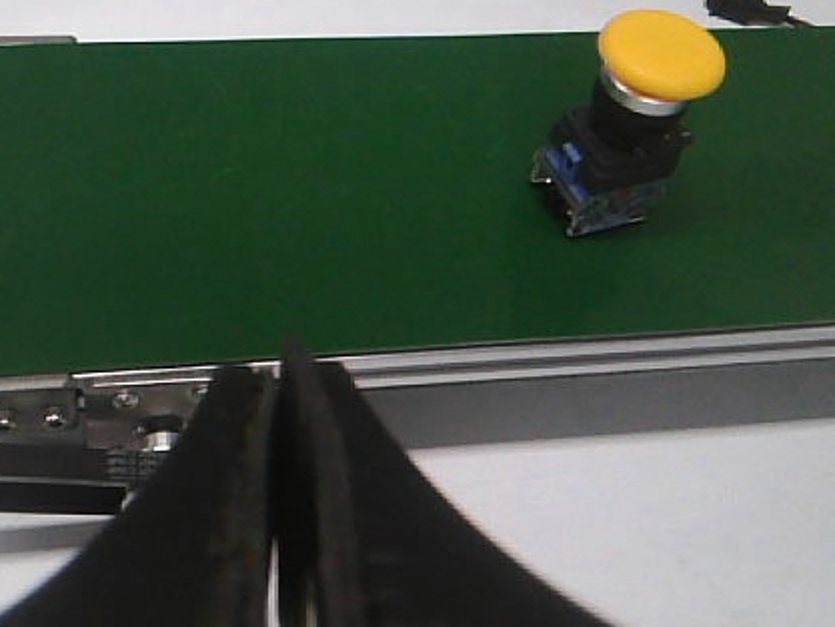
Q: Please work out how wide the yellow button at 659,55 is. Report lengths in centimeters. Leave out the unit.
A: 3.6
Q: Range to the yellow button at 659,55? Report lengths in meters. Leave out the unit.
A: 0.300
